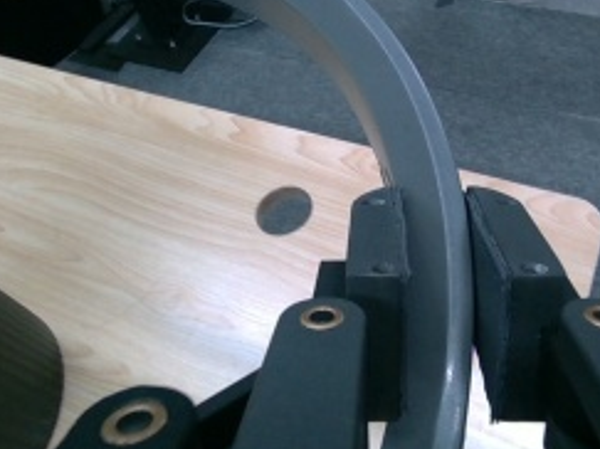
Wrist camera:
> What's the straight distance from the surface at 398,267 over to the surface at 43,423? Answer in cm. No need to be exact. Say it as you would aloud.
forty-one centimetres
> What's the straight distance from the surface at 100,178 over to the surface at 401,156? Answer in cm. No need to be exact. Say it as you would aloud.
forty-nine centimetres
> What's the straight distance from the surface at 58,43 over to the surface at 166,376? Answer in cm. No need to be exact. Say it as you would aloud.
one hundred forty-nine centimetres
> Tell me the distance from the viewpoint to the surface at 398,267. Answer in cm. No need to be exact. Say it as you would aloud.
seven centimetres
